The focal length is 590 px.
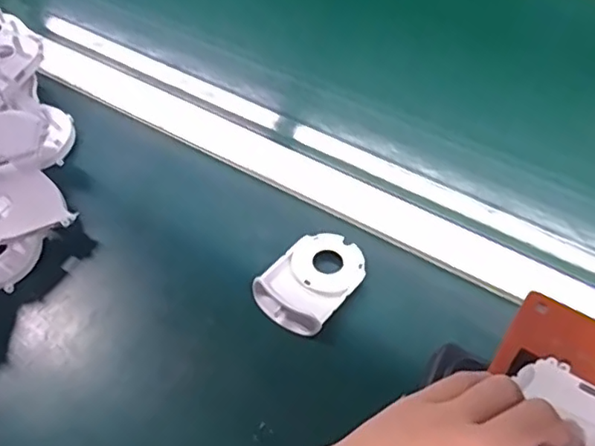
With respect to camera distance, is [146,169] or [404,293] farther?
[146,169]

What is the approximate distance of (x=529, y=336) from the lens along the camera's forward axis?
334 mm

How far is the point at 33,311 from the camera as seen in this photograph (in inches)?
17.31

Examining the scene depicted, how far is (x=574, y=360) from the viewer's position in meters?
0.33

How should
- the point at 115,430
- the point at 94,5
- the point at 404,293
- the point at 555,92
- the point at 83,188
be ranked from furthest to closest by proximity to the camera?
the point at 94,5, the point at 555,92, the point at 83,188, the point at 404,293, the point at 115,430

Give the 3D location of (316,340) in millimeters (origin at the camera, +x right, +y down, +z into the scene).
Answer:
(13, 81, 410)

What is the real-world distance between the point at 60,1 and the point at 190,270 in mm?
970

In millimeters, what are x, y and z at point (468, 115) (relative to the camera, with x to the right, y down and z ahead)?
(159, -100, 555)

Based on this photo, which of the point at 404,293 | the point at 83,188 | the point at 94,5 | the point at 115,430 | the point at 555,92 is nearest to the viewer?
the point at 115,430

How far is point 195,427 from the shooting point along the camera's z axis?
38.8 cm

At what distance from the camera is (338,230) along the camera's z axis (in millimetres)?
462

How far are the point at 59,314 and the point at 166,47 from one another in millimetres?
324

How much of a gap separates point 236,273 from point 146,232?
9.0cm

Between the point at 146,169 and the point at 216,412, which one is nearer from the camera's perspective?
the point at 216,412

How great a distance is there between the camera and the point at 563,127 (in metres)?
0.54

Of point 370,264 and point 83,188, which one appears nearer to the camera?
point 370,264

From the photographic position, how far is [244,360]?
409 mm

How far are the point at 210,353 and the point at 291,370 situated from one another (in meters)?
0.06

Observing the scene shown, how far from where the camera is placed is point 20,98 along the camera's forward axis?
51.9 cm

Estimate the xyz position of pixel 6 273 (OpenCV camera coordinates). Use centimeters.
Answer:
(-21.5, 3.8, 43.8)

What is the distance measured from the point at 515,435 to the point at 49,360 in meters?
0.30

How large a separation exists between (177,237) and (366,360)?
0.18 m

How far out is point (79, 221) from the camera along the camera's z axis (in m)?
0.47
